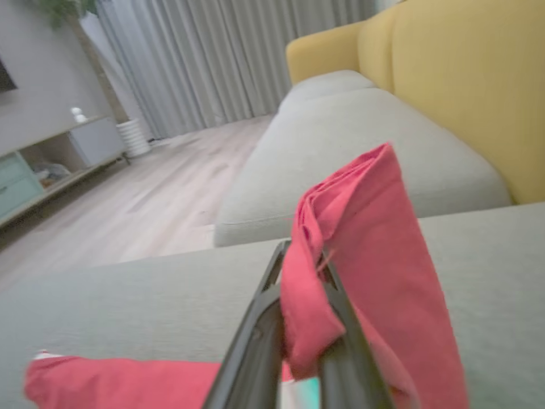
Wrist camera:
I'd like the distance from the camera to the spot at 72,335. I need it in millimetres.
302 mm
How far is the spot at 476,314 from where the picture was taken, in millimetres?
186 mm
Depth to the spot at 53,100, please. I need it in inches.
104 in
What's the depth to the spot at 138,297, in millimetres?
334 mm
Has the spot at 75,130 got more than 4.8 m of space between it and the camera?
no
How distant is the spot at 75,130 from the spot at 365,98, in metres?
2.30 m
